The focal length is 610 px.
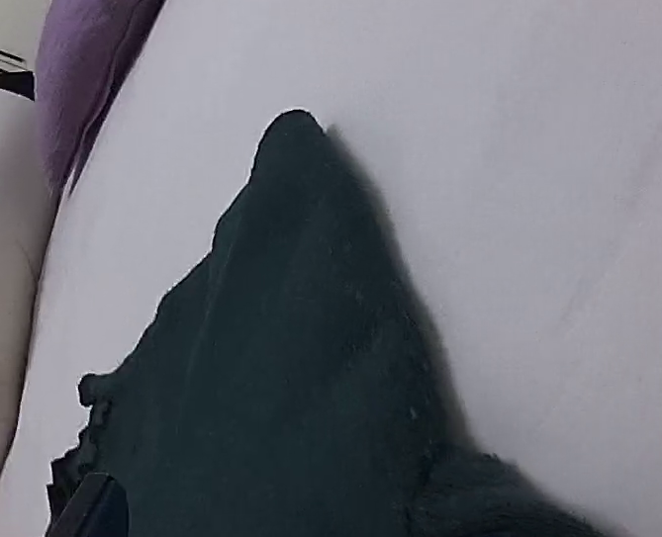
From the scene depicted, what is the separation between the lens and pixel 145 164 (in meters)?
0.451

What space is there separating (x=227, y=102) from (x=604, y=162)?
25.1 cm

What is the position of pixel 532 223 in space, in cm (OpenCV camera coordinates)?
(4.5, -1.1, 13.3)

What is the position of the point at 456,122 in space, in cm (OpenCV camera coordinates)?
(3.5, -4.1, 16.6)

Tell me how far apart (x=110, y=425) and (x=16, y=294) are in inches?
19.08

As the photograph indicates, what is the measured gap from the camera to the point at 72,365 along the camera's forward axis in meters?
0.472

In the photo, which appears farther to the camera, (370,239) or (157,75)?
(157,75)

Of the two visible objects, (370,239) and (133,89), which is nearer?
(370,239)

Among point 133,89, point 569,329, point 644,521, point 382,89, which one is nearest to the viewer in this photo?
point 644,521

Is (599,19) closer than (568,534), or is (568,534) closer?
(568,534)

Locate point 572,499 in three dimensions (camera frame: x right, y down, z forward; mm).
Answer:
(46, 42, 102)

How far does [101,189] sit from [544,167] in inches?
21.30

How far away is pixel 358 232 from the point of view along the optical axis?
17.2 cm

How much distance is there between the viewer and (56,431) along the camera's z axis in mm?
464

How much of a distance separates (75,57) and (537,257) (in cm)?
71.6

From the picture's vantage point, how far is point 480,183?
0.151 metres

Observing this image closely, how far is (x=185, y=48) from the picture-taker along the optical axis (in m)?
0.465

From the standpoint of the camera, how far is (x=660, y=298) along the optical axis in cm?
10.0

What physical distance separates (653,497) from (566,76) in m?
0.096

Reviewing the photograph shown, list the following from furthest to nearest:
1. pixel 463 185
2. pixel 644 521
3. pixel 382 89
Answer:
pixel 382 89 > pixel 463 185 > pixel 644 521

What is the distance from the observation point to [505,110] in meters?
0.151

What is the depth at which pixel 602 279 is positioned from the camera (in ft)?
0.370

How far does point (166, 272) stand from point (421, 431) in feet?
0.765
